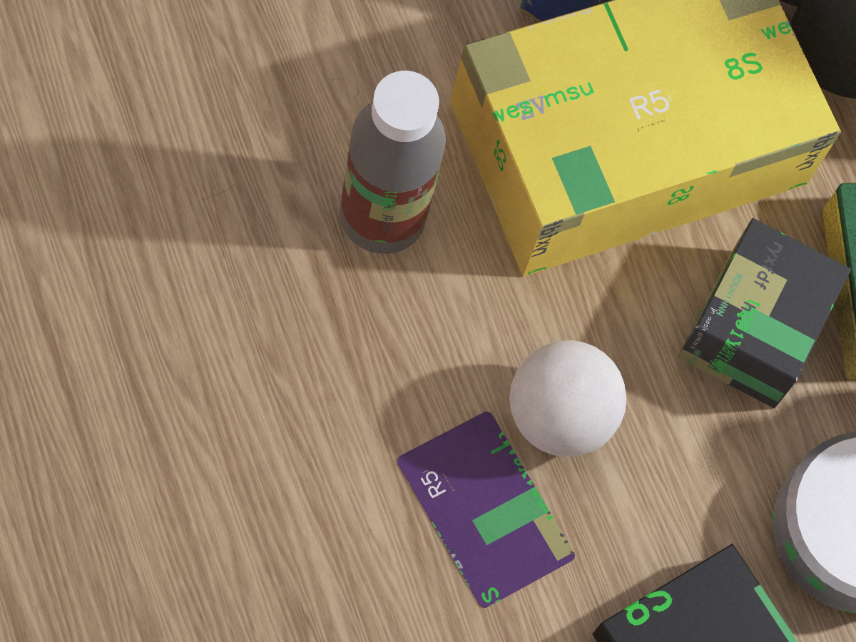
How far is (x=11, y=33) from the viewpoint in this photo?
1150 millimetres

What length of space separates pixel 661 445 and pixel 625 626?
105 millimetres

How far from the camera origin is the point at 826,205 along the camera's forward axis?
1151 mm

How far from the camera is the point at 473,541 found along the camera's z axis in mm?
1080

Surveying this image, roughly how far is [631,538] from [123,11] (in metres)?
0.380

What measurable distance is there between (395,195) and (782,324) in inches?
7.92

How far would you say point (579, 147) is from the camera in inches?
42.74

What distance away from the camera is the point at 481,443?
109.8 centimetres

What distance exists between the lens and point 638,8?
1.115 meters

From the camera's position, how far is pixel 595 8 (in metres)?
1.113

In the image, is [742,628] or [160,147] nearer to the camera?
[742,628]

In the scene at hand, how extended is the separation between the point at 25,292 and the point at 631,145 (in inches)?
12.16

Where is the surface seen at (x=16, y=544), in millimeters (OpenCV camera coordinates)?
(-196, 107, 1058)

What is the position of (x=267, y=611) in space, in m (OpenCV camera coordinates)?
(-0.077, 0.139, 1.059)

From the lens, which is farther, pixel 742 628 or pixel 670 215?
pixel 670 215

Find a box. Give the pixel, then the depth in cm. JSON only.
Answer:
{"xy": [765, 313], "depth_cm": 108.8}

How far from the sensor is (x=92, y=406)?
1.085m

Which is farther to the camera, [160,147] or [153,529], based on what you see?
[160,147]
